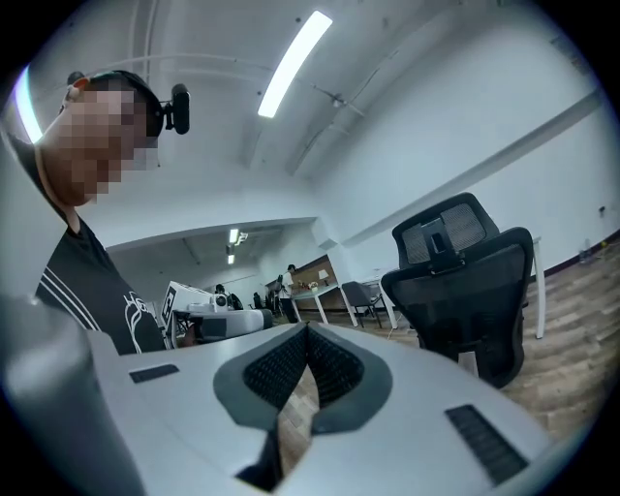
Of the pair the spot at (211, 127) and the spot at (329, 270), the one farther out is the spot at (329, 270).
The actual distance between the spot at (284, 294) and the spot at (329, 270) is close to 120 cm.
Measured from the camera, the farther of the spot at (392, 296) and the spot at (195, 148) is the spot at (195, 148).
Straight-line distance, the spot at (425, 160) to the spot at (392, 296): 180 cm.
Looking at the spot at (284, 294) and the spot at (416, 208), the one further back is the spot at (284, 294).
